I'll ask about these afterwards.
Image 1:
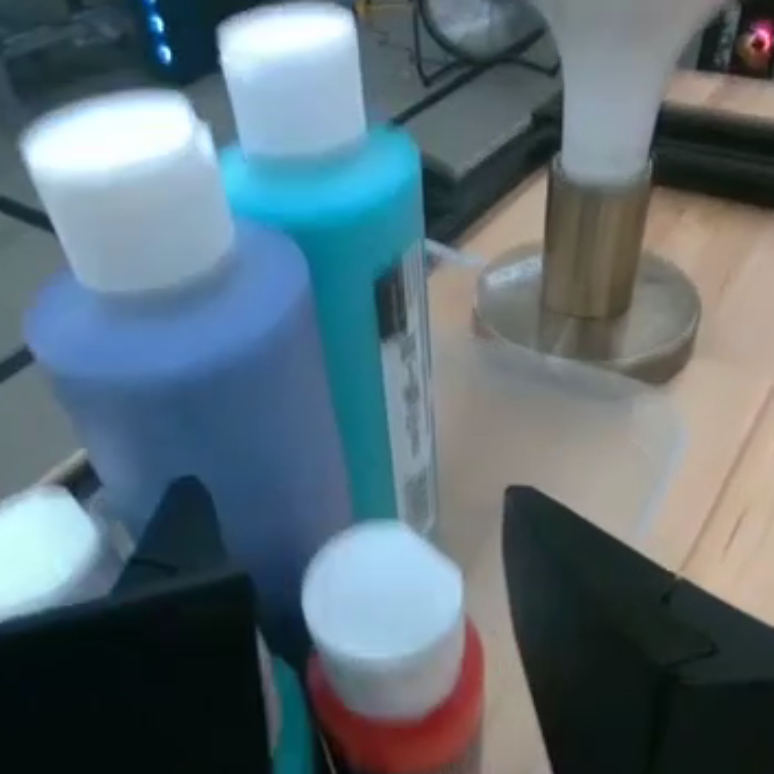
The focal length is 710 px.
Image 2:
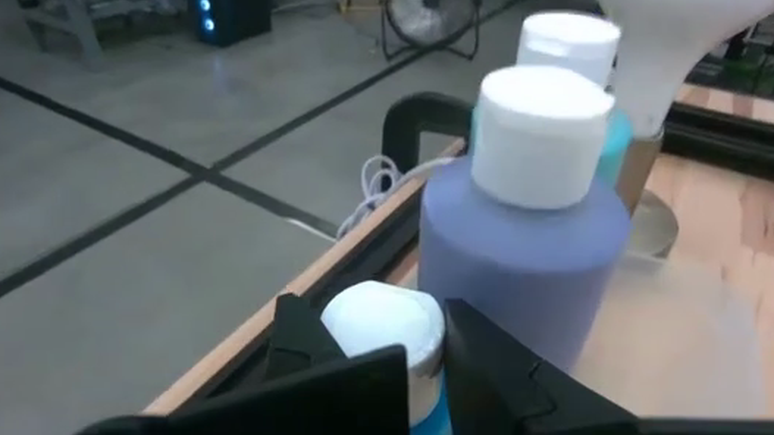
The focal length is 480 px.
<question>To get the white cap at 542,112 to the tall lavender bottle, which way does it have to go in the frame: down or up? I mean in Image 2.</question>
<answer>down</answer>
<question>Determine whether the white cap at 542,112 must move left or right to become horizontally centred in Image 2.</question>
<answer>left</answer>
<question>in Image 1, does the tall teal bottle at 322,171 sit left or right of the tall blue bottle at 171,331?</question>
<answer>right</answer>
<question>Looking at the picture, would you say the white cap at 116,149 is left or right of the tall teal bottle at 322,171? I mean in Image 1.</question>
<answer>left</answer>
